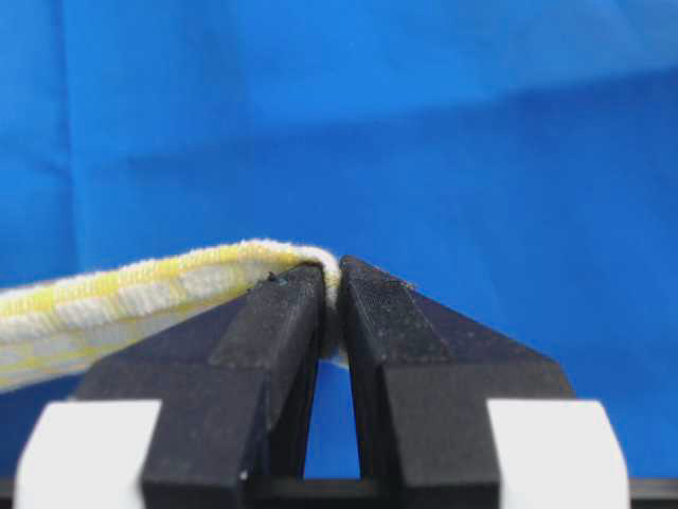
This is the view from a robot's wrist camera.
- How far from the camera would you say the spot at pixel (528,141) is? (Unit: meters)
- Roughly 0.296 m
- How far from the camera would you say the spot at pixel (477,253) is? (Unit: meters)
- Roughly 0.272 m
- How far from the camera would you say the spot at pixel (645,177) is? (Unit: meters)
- Roughly 0.290 m
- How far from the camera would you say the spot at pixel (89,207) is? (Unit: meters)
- Roughly 0.273 m
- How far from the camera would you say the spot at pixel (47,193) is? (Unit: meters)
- Roughly 0.275 m
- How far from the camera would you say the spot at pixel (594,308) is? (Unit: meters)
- Roughly 0.265 m
